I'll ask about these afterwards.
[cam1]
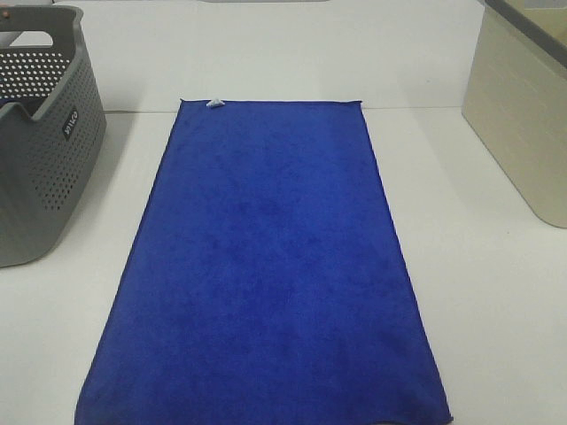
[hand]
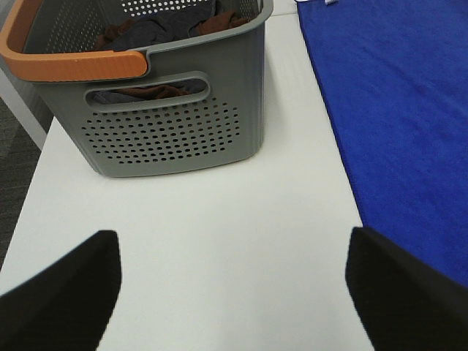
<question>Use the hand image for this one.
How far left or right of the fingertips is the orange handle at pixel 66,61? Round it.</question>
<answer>left by 5 in</answer>
